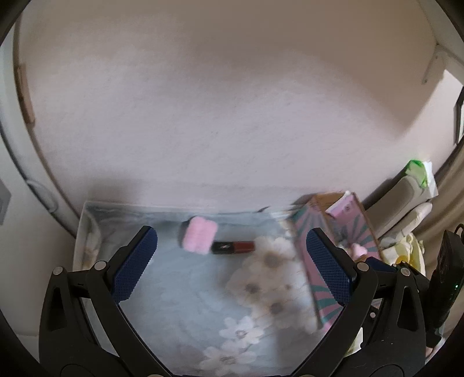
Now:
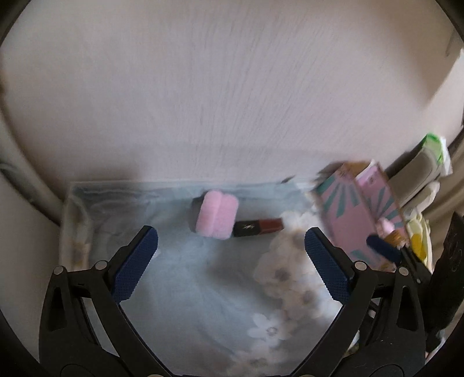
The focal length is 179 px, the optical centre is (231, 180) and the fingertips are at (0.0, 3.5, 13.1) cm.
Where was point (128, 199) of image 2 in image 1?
[130, 219]
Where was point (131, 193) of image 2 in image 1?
[133, 214]
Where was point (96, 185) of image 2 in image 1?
[105, 205]
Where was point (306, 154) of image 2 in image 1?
[276, 190]
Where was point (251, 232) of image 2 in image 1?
[227, 251]
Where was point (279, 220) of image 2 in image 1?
[251, 243]
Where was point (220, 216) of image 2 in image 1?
[201, 237]
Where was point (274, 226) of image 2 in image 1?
[247, 248]
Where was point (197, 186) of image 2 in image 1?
[185, 212]
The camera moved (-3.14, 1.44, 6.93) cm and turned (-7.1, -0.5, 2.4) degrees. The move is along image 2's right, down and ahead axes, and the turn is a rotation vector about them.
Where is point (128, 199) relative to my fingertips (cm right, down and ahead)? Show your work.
Same point in image 1: (130, 219)
Lens distortion: too large to triangulate
Depth ≈ 24.0 cm
Right of the camera ≈ -15.7 cm
Down from the camera ≈ 3.0 cm
Offset = (right, down, depth) - fingertips = (-15.7, 3.0, 24.0) - (0.0, 3.5, 13.1) = (-15.7, -0.5, 10.9) cm
Would the fingertips close on that exact spot? no
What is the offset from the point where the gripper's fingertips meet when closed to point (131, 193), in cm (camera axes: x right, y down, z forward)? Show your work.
Same point in image 1: (133, 214)
Lens distortion: too large to triangulate
Depth ≈ 23.8 cm
Right of the camera ≈ -14.9 cm
Down from the camera ≈ 2.0 cm
Offset = (right, down, depth) - fingertips = (-14.9, 2.0, 23.8) - (0.0, 3.5, 13.1) = (-14.9, -1.5, 10.7) cm
Would the fingertips close on that exact spot? no
